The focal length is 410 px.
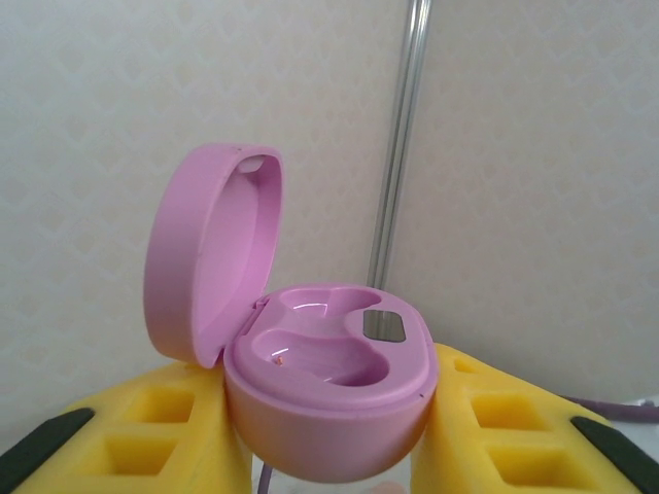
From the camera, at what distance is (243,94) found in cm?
59.8

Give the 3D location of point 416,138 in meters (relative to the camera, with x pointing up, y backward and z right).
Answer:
(0.239, -0.890, 0.199)

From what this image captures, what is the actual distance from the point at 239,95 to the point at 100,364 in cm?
44.1

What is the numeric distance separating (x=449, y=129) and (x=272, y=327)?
83.7 cm

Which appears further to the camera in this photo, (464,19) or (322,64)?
(464,19)

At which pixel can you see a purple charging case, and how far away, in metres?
[327,407], 0.061 metres

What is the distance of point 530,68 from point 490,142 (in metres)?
0.141

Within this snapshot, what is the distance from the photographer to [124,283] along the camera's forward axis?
562 mm

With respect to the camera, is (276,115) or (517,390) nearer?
(517,390)

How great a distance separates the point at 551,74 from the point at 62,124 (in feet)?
2.422

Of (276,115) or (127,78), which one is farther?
(276,115)

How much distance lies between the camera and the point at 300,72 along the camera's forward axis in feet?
2.165

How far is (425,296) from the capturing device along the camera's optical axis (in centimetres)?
94.7

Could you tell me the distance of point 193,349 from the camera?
68mm

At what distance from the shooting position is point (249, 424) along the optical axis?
68 mm

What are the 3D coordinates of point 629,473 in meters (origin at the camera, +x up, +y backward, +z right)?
(-0.028, -0.050, 0.038)

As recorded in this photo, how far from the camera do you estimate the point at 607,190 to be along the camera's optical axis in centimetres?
65.8

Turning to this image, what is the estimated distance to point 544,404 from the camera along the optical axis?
65 mm
